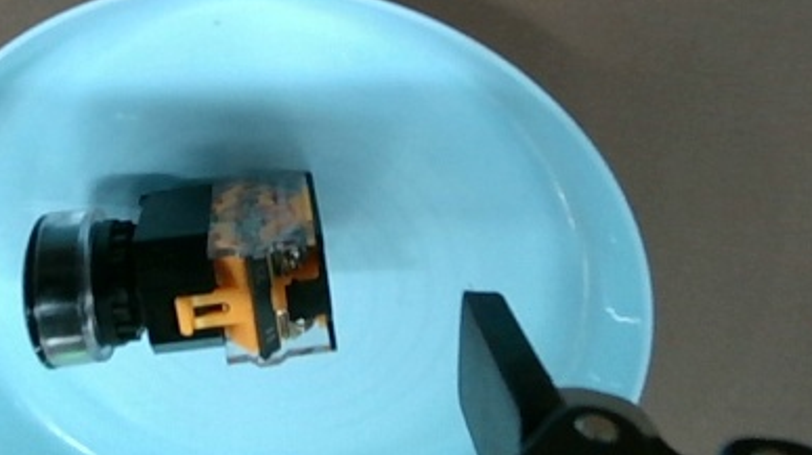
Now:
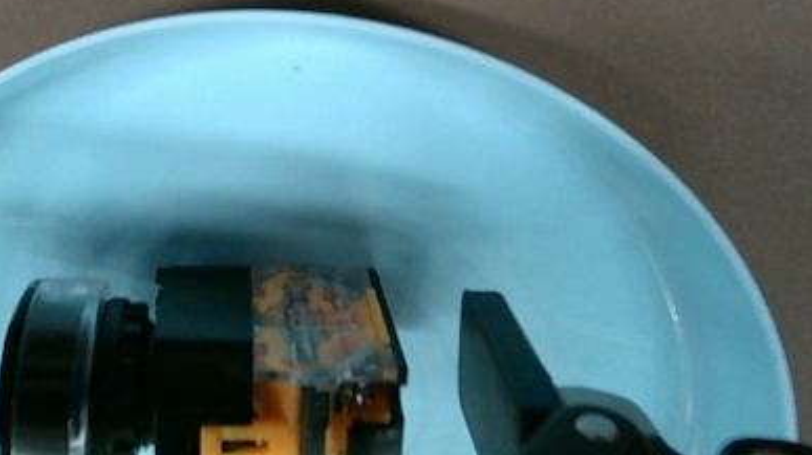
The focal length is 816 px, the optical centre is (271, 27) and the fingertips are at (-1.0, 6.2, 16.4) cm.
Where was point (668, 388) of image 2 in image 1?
[561, 251]
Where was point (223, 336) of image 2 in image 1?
[187, 233]
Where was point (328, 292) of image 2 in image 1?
[272, 193]
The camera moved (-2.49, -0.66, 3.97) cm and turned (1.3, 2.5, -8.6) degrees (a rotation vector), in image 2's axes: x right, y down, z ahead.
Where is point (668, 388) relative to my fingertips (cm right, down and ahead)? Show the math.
In image 1: (561, 251)
Lens distortion: small
Without the rotation = (561, 251) rotated by (-1.3, -2.5, 8.6) degrees = (486, 306)
Disparity in x = 486 − 668 = -182 px
Pixels from centre = 486 − 271 = 215 px
Depth = (focal length × move right − pixels from centre × move ahead) / disparity = (816 × (-2.49) − 215 × 3.97) / (-182) = (-2031.84 − 853.55) / (-182) = -2885.39 / (-182) = 15.9 cm
Right of the camera ≈ 7.8 cm
Down from the camera ≈ 7.1 cm
From the fingertips = (right, down, depth) − fingertips = (7.8, 7.1, 15.9) − (-1.0, 6.2, 16.4) = (8.8, 0.9, -0.5) cm
Is that point where the fingertips would close? no
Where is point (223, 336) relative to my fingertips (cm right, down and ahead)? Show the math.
In image 1: (187, 233)
Lens distortion: small
Without the rotation = (187, 233) rotated by (-1.3, -2.5, 8.6) degrees = (119, 236)
Disparity in x = 119 − 223 = -104 px
Pixels from centre = 119 − 271 = -152 px
Depth = (focal length × move right − pixels from centre × move ahead) / disparity = (816 × (-2.49) − (-152) × 3.97) / (-104) = (-2031.84 − (-603.44)) / (-104) = -1428.4 / (-104) = 13.7 cm
Right of the camera = (x − centre x) × depth / focal length = (223 − 271) × 13.7 / 816 = -0.8 cm
Down from the camera = (y − centre y) × depth / focal length = (336 − 27) × 13.7 / 816 = 5.2 cm
From the fingertips = (right, down, depth) − fingertips = (-0.8, 5.2, 13.7) − (-1.0, 6.2, 16.4) = (0.2, -1.0, -2.7) cm
Is that point where the fingertips would close? maybe
